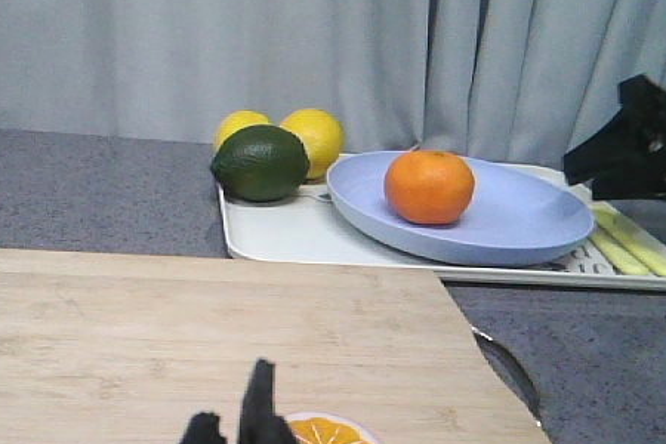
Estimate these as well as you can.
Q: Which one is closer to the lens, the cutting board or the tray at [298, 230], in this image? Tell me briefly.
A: It looks like the cutting board is nearer.
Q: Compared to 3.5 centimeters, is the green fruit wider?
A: Yes
